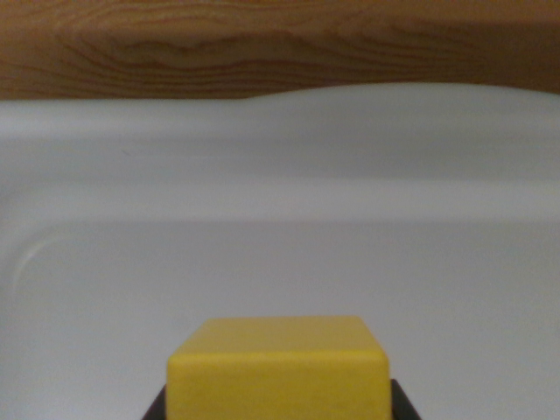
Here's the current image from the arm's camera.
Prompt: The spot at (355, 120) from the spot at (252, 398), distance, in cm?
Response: 14.5

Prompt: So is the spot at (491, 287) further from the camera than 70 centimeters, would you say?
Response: no

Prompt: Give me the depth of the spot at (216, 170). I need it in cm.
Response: 34.1

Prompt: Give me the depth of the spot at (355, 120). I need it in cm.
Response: 22.1

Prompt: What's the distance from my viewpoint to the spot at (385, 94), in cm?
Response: 21.5

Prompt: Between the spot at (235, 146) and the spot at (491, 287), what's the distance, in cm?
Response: 19.6

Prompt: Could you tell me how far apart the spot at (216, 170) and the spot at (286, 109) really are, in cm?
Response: 13.1

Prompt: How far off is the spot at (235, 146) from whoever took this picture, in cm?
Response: 23.9

